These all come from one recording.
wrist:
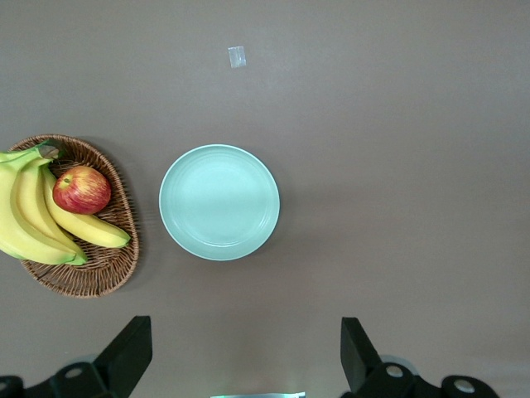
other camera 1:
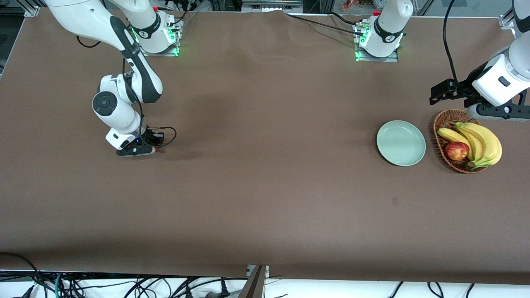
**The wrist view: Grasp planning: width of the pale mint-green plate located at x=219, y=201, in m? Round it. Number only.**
0.20

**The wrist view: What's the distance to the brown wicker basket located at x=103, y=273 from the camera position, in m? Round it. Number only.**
0.56

